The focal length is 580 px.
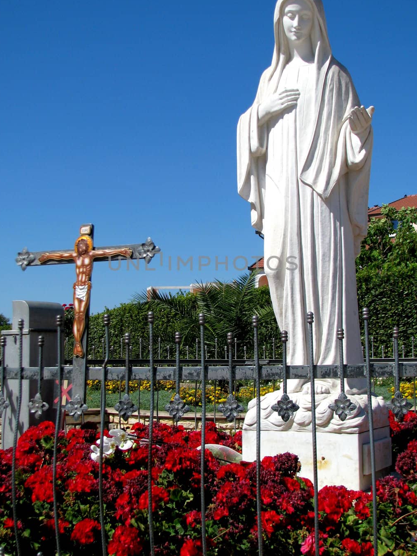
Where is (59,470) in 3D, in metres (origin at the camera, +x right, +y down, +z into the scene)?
(-0.94, 1.21, 3.69)

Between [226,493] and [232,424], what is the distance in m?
4.76

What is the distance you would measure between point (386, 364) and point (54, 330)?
6375 mm

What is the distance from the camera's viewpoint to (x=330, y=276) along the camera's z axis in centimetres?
461

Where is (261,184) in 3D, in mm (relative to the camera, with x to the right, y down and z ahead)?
(465, -820, 5098)

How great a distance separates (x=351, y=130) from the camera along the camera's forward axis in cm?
471

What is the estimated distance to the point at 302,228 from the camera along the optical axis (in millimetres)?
4695

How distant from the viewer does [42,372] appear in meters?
3.08

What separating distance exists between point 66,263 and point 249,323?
527 cm

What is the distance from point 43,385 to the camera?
7851 millimetres

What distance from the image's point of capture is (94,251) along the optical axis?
702 cm

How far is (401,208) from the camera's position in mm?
18894

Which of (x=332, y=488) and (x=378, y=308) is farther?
(x=378, y=308)

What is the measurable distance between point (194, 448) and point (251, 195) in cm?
226

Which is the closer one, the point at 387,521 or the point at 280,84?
the point at 387,521

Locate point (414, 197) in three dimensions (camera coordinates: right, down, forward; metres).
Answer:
(12.46, -4.90, 35.21)

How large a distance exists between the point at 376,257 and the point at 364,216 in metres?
12.1

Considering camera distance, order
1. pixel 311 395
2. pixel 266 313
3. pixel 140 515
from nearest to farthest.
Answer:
pixel 311 395
pixel 140 515
pixel 266 313

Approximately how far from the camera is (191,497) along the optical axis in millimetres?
3286

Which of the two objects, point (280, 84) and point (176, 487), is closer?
point (176, 487)

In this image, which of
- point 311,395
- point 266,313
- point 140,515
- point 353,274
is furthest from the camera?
point 266,313

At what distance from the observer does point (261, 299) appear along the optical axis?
13121 millimetres

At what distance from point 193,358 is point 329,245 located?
15.5ft
